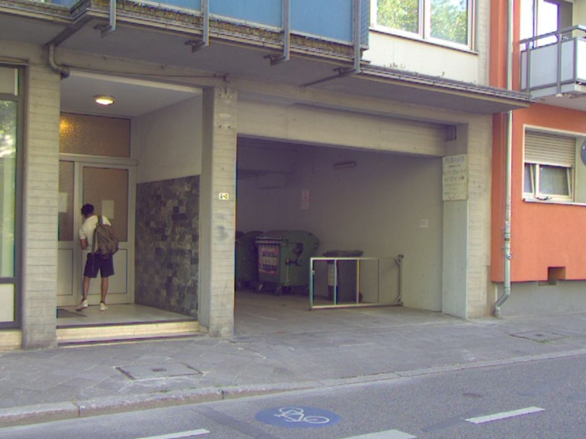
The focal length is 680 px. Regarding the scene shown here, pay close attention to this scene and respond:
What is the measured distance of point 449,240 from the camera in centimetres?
1280

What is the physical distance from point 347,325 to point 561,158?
6578 millimetres

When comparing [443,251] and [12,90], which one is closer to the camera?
[12,90]

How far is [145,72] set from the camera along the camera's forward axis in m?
8.83

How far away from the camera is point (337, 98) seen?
10.8 metres

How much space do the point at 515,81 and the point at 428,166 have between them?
2117 mm

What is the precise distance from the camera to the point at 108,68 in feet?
27.8

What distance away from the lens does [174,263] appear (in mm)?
9977

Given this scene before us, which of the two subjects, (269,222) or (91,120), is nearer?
(91,120)

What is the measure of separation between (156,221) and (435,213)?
5.45m

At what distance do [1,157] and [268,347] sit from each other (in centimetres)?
414

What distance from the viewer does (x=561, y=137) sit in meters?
14.6

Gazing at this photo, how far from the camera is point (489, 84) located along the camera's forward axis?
11.5 metres

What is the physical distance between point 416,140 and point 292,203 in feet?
15.6

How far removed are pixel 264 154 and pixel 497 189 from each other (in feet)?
18.4

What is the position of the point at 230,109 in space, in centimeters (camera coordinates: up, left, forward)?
(149, 90, 959)

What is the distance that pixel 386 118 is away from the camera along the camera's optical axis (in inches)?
482

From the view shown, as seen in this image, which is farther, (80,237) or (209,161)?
(80,237)

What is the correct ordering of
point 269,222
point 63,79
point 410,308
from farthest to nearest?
point 269,222 > point 410,308 > point 63,79

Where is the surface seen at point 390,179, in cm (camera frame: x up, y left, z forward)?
(77, -192, 1420)

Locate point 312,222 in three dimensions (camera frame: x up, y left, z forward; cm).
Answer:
(-8, -43, 1614)

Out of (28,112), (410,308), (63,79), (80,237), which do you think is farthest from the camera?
(410,308)

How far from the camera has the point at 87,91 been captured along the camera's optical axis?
9650 millimetres
